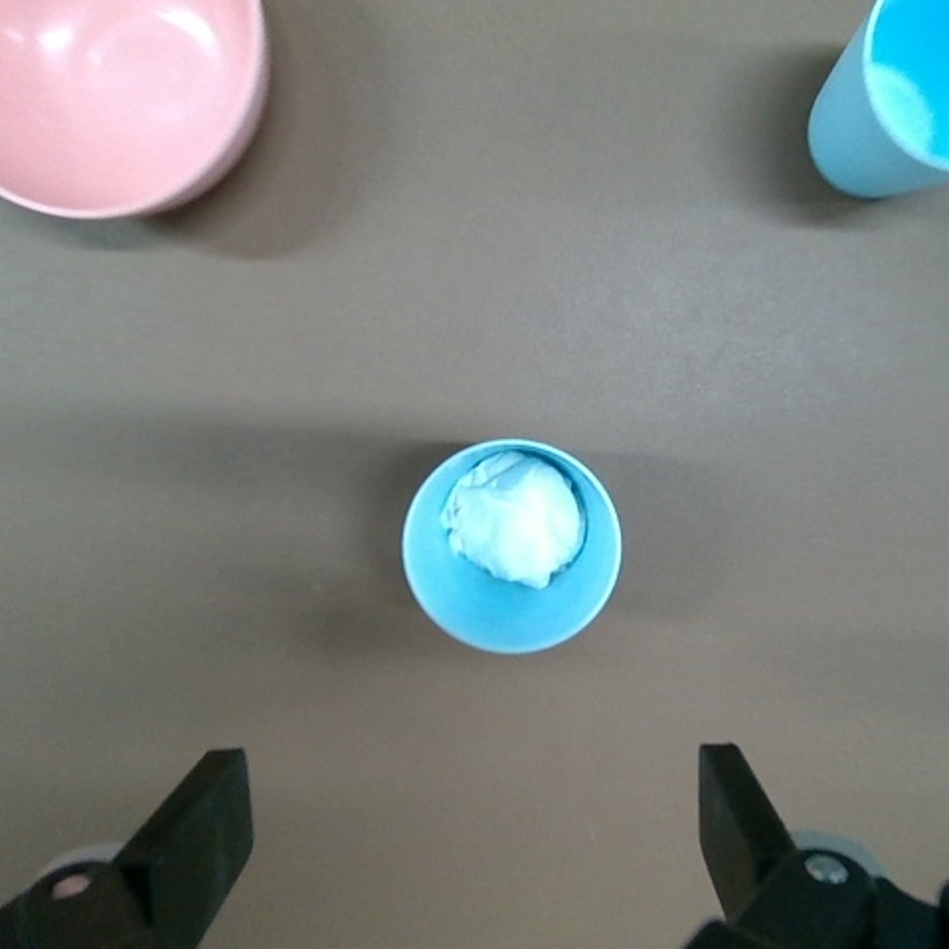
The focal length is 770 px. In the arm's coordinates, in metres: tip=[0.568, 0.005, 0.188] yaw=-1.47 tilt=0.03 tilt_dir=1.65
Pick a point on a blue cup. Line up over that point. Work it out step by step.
Blue cup: pixel (946, 89)
Spot straight below the gripper: (507, 574)
Offset right in the picture ≈ 0.182 m
Offset up in the picture ≈ 0.197 m
Picture right, in the arm's axes = (cos(yaw), sin(yaw)) = (cos(-1.47), sin(-1.47)) = (0.101, -0.995)
Picture up, in the arm's axes = (-sin(yaw), cos(yaw)) = (0.995, 0.101)
Move = offset right * picture right + offset up * picture up = 0.182 * (0.101, -0.995) + 0.197 * (0.995, 0.101) = (0.214, -0.161) m
New position = tip + move = (0.568, 0.005) + (0.214, -0.161) = (0.782, -0.156) m
Distance to move = sqrt(0.214^2 + (-0.161)^2) = 0.268 m
Lined up already (within 0.02 m)? 0.268 >= 0.02, so no
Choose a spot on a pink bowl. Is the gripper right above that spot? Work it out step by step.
Pink bowl: pixel (84, 107)
Spot straight below the gripper: (507, 574)
Offset right in the picture ≈ -0.172 m
Offset up in the picture ≈ 0.197 m
Picture right, in the arm's axes = (cos(yaw), sin(yaw)) = (cos(-1.47), sin(-1.47)) = (0.101, -0.995)
Picture up, in the arm's axes = (-sin(yaw), cos(yaw)) = (0.995, 0.101)
Move = offset right * picture right + offset up * picture up = -0.172 * (0.101, -0.995) + 0.197 * (0.995, 0.101) = (0.179, 0.191) m
New position = tip + move = (0.568, 0.005) + (0.179, 0.191) = (0.747, 0.196) m
Distance to move = sqrt(0.179^2 + 0.191^2) = 0.262 m
Lined up (within 0.02 m)? 0.262 >= 0.02, so no
